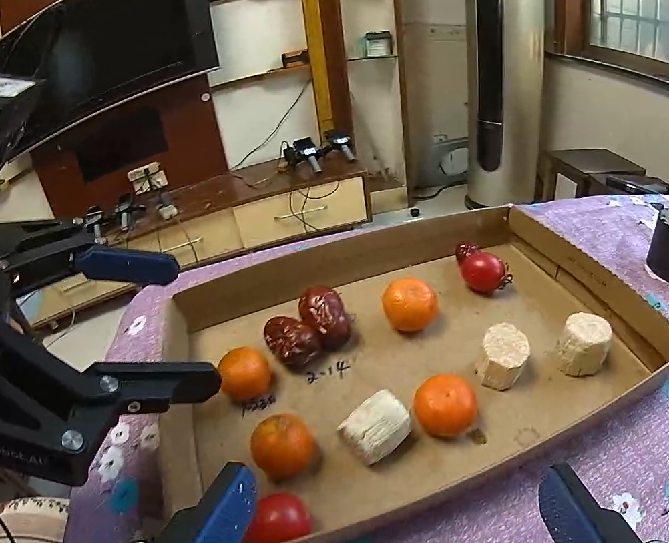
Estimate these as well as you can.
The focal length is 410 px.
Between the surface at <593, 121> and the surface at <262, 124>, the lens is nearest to the surface at <593, 121>.
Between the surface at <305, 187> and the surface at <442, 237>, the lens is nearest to the surface at <442, 237>.
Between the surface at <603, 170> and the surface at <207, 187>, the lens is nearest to the surface at <603, 170>.
